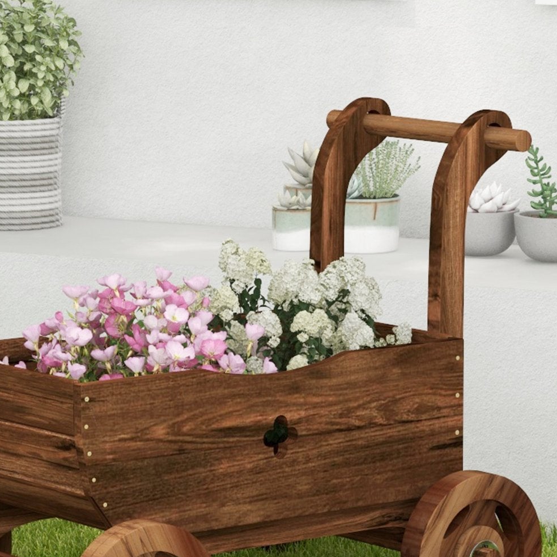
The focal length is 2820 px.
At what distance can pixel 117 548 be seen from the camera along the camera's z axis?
403 centimetres

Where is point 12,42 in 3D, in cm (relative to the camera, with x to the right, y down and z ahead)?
(-64, -56, 672)

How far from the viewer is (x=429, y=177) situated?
6529 millimetres

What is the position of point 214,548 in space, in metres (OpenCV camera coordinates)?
(-0.10, 0.41, 4.31)

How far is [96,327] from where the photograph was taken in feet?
14.7

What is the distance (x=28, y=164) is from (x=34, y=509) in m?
2.56

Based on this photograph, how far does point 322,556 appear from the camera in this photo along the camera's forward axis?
5.19 m

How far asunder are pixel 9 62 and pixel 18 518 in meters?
2.22

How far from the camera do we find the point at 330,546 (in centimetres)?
531

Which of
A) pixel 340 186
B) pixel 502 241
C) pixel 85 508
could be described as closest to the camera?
pixel 85 508

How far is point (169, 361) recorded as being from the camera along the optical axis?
14.1ft

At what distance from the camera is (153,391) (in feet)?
13.6

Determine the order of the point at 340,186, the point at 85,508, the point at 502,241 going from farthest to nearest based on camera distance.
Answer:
the point at 502,241 → the point at 340,186 → the point at 85,508

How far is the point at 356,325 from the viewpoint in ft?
14.9

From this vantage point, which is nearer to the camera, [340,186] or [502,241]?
[340,186]

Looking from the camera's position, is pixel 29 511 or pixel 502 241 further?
pixel 502 241

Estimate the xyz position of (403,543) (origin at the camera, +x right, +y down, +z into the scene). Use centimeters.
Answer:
(20, 43, 456)

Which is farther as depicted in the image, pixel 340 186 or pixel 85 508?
pixel 340 186

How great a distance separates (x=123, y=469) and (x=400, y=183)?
233 centimetres

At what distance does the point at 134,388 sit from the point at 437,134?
878 millimetres

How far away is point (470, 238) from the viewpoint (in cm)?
617

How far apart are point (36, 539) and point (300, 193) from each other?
1.23 m

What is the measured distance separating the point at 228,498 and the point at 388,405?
364 mm
